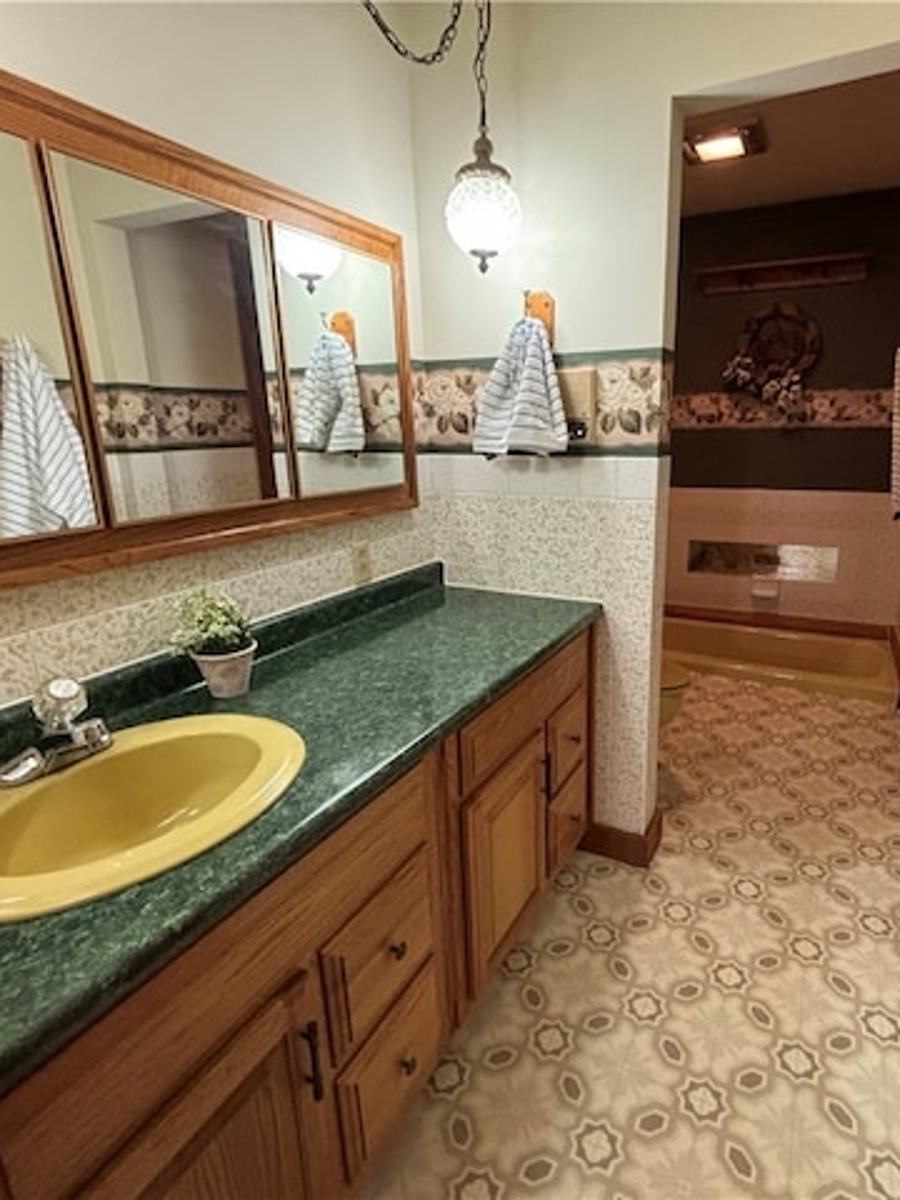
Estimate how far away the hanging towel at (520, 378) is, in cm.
165.0
